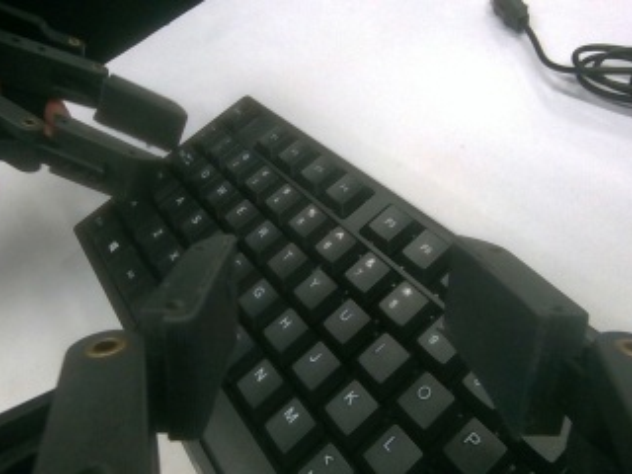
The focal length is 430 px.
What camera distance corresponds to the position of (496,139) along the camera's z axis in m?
0.218

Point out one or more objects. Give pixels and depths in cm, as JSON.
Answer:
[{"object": "black keyboard", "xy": [301, 245], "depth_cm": 18.7}]

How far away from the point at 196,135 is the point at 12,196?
14.6cm

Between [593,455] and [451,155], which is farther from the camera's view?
[451,155]

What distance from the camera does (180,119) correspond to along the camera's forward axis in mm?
212

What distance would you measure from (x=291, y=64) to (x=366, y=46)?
5.3cm

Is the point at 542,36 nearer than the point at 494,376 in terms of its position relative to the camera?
No

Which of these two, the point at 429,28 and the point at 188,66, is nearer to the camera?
the point at 429,28

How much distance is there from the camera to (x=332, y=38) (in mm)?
308

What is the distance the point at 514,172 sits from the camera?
0.669ft

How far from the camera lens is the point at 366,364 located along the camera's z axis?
147 millimetres

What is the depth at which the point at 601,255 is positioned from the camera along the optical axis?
0.563 ft

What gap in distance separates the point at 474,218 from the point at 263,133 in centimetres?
11.9

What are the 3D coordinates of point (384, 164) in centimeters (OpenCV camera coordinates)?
(3.5, -3.8, 22.6)

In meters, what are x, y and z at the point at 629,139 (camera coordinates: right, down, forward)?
(0.143, -0.045, 0.199)

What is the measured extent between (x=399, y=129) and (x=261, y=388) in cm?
15.7

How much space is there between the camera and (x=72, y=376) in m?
0.058

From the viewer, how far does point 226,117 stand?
24.8 cm
